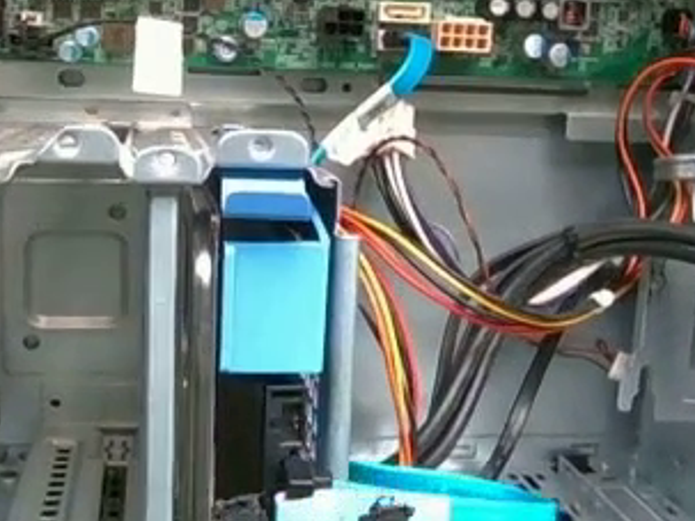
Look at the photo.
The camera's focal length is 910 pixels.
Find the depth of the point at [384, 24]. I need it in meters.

Roughly 0.311 m.

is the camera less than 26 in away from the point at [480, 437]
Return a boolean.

True

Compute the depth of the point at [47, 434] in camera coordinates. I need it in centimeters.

Roughly 33.2 cm.

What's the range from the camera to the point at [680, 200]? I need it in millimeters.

Roughly 322 mm.

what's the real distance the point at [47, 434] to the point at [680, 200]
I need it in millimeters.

Roughly 241 mm.

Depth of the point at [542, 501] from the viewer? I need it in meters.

Roughly 0.204 m.

